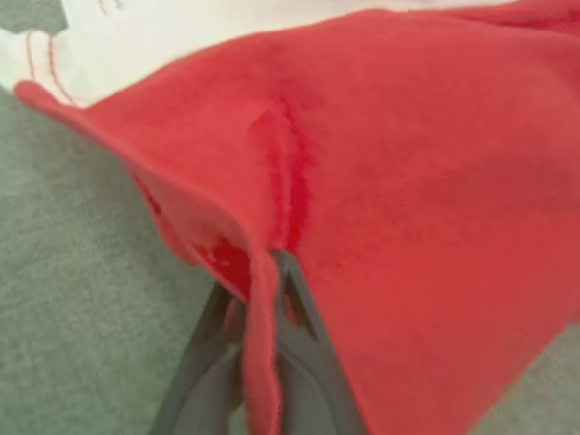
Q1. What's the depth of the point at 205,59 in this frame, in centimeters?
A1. Close to 13 cm.

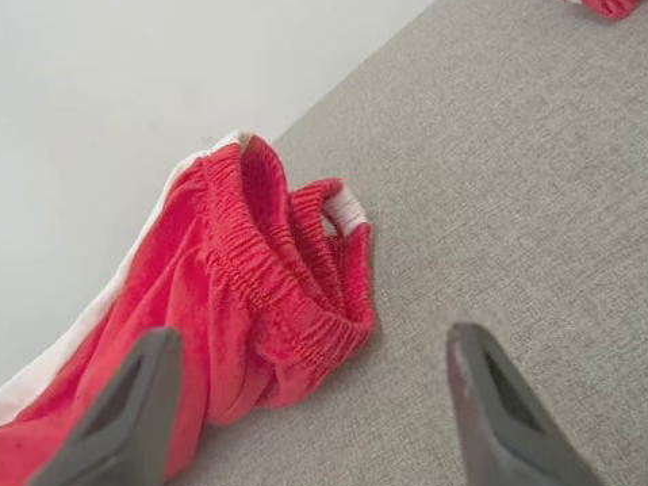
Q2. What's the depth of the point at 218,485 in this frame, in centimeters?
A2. Close to 24 cm.

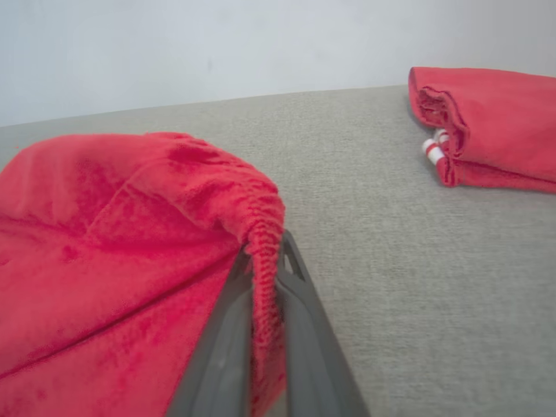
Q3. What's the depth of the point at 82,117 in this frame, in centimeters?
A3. Close to 38 cm.

